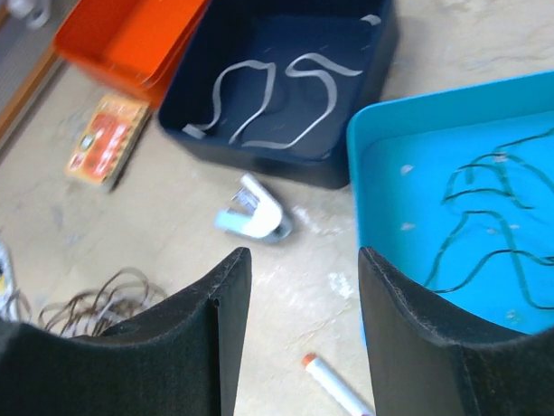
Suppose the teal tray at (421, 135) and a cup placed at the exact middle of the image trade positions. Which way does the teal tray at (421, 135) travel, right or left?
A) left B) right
A)
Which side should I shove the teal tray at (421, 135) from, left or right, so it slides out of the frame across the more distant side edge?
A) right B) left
A)
